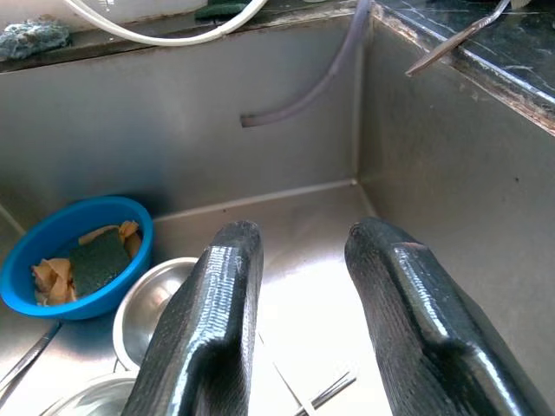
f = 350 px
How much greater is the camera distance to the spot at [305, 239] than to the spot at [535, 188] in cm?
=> Just about 23.7 cm.
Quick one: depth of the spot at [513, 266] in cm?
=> 20.1 cm or so.
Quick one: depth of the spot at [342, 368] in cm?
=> Looks like 30.1 cm.
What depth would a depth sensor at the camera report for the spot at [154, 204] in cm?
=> I'd estimate 45.1 cm.
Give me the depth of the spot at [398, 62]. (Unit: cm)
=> 28.9 cm.
